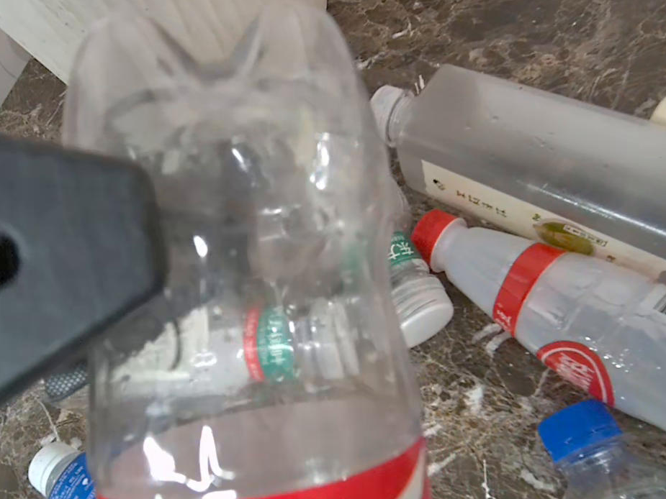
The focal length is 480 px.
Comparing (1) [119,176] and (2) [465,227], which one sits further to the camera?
(2) [465,227]

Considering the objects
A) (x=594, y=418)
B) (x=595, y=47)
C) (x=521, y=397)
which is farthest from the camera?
(x=595, y=47)

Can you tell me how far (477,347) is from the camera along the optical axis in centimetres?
27.1

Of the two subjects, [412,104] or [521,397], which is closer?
[521,397]

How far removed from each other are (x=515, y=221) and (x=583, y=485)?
12.3cm

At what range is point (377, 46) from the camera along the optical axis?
1.272ft

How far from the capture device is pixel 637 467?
0.196m

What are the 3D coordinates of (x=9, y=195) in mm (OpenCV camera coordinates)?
(-36, -6, 52)

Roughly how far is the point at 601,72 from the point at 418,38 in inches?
4.85

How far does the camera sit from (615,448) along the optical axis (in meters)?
0.205

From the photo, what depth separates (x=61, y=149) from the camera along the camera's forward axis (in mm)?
54

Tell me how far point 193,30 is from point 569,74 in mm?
236

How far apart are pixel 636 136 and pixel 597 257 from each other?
0.052m

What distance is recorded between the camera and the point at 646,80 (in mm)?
308

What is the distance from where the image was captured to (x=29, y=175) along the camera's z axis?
2.08 inches

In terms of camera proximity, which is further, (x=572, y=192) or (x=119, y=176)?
(x=572, y=192)

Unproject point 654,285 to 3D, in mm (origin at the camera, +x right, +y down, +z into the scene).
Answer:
(131, 15, 210)

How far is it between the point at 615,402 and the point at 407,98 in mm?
190

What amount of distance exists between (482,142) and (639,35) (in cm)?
14.2

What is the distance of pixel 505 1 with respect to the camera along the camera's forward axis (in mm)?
365

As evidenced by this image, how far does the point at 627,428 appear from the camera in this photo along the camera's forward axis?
9.24 inches

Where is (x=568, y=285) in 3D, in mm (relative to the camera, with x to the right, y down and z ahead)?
(105, 17, 227)

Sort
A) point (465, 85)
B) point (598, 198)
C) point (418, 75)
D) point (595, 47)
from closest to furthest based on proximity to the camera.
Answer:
point (598, 198), point (465, 85), point (595, 47), point (418, 75)
